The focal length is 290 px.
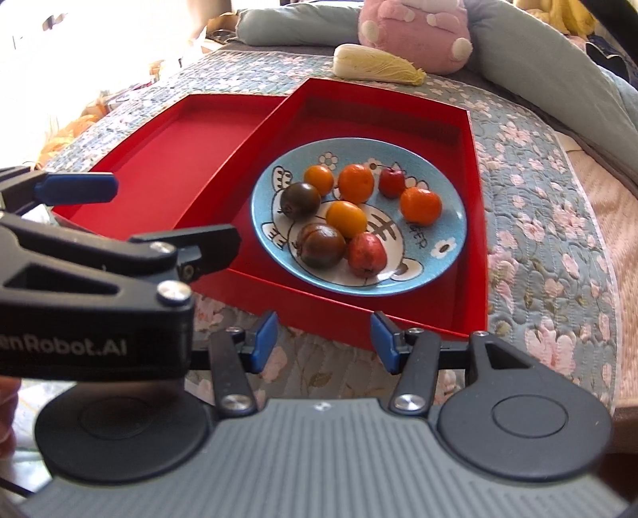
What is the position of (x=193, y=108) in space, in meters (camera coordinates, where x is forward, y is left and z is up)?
(0.470, 0.241, 0.253)

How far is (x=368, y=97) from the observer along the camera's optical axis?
38.2 centimetres

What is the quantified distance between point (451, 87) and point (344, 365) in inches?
25.70

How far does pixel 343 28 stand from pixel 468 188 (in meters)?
0.748

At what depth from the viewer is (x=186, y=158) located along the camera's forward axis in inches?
14.55

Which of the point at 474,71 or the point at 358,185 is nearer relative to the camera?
the point at 358,185

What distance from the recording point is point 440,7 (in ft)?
1.704

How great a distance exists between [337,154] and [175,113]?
0.329 metres

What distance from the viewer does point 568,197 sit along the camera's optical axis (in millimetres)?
332

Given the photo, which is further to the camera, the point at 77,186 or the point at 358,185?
the point at 358,185

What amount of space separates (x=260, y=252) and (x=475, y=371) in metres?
0.229

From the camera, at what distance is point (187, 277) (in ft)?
0.302

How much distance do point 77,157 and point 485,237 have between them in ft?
2.012

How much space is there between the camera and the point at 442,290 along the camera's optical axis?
0.247m

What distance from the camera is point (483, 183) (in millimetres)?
348

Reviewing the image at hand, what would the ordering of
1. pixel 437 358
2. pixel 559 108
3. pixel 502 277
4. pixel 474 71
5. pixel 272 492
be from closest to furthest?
1. pixel 272 492
2. pixel 437 358
3. pixel 502 277
4. pixel 559 108
5. pixel 474 71

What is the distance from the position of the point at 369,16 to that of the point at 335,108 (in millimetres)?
459

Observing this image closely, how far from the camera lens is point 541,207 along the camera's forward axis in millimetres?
314

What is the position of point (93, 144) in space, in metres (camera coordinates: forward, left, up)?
(0.404, 0.429, 0.187)

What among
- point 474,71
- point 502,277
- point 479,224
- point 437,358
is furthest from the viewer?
point 474,71

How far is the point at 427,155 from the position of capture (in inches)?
14.43

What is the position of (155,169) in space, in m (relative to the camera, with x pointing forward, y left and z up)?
(0.356, 0.235, 0.106)

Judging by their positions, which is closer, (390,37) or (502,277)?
(502,277)
